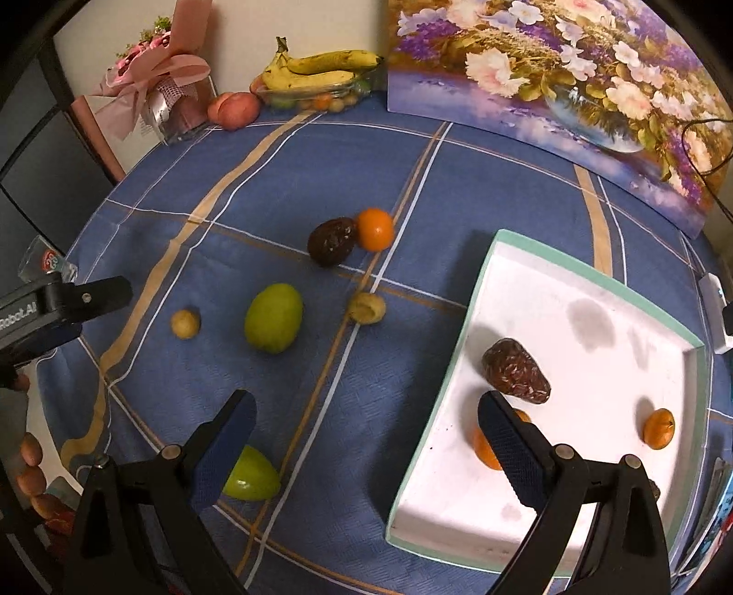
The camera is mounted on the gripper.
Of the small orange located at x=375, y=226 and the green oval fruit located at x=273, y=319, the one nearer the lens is the green oval fruit.
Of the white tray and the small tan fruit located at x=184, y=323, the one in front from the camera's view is the white tray.
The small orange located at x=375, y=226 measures 3 centimeters across.
